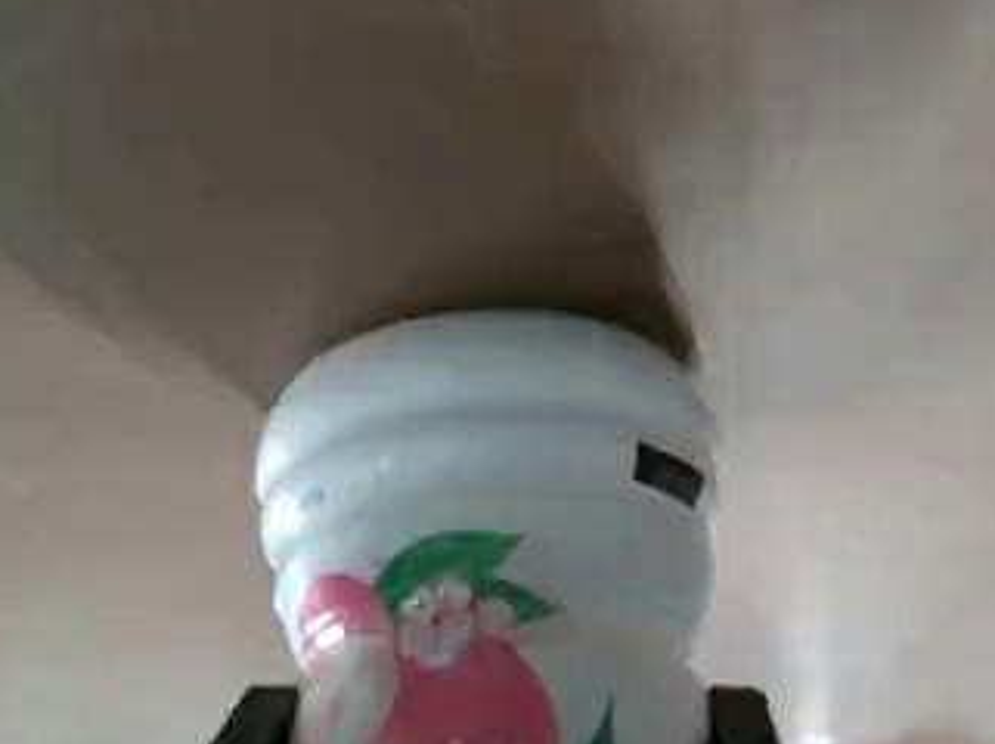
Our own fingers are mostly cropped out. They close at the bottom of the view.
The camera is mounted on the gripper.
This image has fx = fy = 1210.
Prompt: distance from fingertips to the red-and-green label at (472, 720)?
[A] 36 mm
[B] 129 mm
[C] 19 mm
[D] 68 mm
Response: [A]

